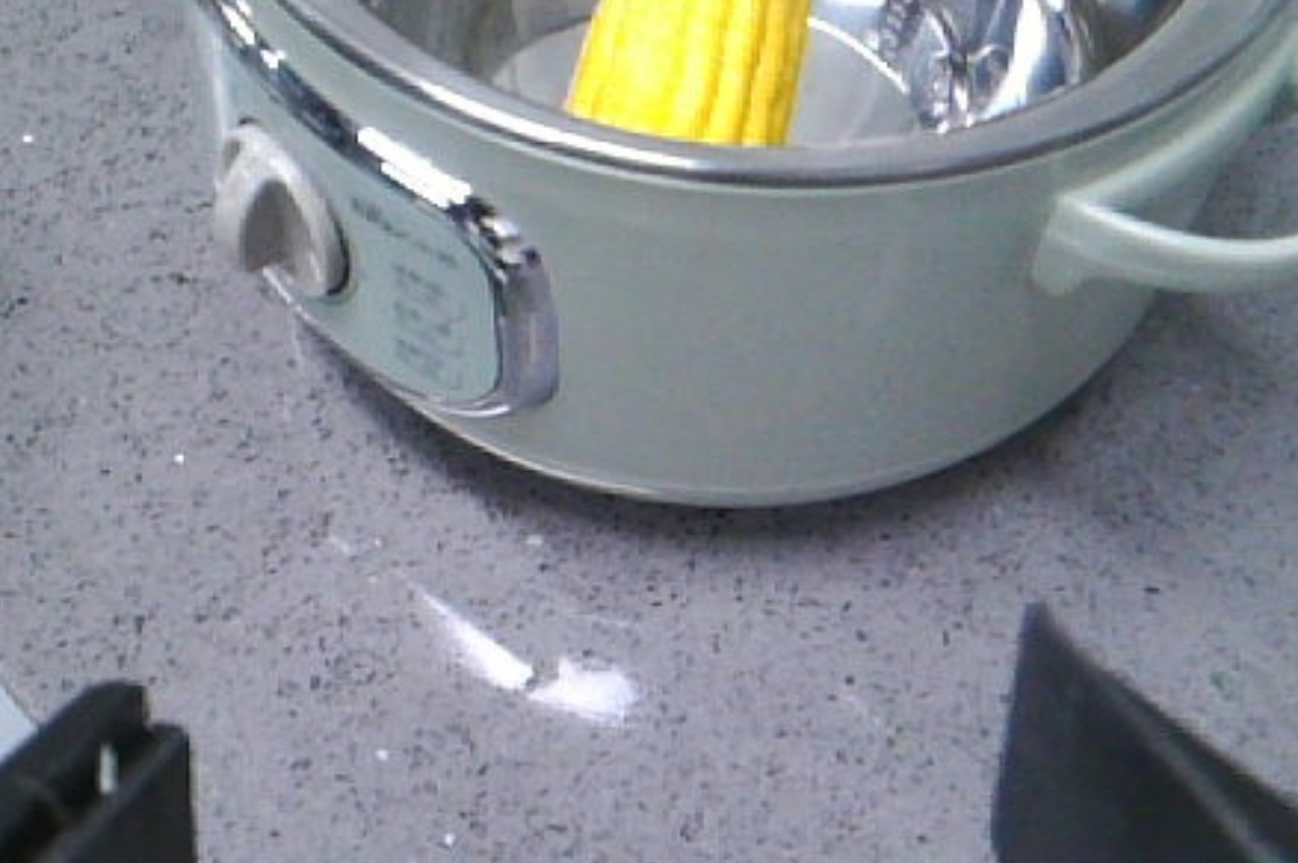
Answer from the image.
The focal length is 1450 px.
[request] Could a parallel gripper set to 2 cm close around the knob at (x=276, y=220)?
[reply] No
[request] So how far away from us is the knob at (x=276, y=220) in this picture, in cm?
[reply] 30.1 cm.
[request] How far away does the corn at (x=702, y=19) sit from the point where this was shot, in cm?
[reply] Looks like 32.1 cm.
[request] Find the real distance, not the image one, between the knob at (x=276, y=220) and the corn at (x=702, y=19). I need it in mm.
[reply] approx 103 mm
